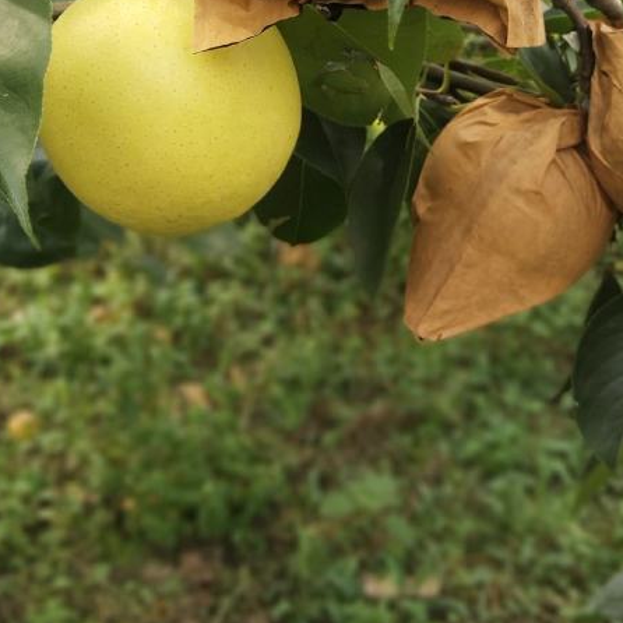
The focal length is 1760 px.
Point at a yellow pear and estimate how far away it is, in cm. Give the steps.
Pixel: (165, 111)
Edges: (53, 44), (277, 178)
Span in the image = √((277 − 53)² + (178 − 44)²) = 261 px
Physical span ≈ 9.0 cm
Distance = focal length × physical span ÷ span in the image = 1760 × 9.0 ÷ 261 = 60.7 cm
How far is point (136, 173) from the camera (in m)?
0.610
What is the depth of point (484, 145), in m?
0.689
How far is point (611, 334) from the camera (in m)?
0.778
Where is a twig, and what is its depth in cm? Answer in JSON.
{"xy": [572, 10], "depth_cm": 69.4}
